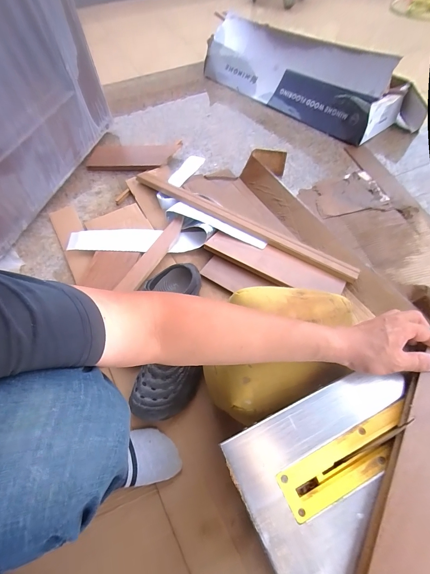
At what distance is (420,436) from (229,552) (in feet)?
1.311

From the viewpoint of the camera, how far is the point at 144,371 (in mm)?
597

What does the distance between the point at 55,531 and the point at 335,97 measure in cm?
155.2

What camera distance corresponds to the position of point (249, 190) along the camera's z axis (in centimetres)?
100.8

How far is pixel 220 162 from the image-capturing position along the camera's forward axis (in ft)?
3.729

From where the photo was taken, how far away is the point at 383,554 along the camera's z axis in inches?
10.40

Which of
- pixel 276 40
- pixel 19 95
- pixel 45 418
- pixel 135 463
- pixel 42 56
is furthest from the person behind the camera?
pixel 276 40

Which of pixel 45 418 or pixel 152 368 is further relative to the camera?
pixel 152 368

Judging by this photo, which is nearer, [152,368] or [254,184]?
[152,368]

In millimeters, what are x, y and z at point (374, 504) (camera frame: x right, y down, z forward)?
(175, 239, 298)

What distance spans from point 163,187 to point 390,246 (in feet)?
2.522

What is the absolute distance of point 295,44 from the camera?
4.317 feet

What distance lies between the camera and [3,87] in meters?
0.775

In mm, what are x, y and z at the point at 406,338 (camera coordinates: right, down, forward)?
(244, 65, 351)

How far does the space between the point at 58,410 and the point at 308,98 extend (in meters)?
1.557

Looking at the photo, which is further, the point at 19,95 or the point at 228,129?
the point at 228,129

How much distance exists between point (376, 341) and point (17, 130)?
106.1cm

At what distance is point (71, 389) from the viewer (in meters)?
0.201

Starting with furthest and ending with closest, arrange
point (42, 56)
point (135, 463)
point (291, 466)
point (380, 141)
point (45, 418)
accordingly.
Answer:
point (380, 141), point (42, 56), point (135, 463), point (291, 466), point (45, 418)

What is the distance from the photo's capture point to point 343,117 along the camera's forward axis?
1.204 metres

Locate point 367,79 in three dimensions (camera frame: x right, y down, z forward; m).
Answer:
(0.593, -0.808, 1.098)

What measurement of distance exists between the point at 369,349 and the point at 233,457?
0.213m

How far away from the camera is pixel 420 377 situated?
35.4cm
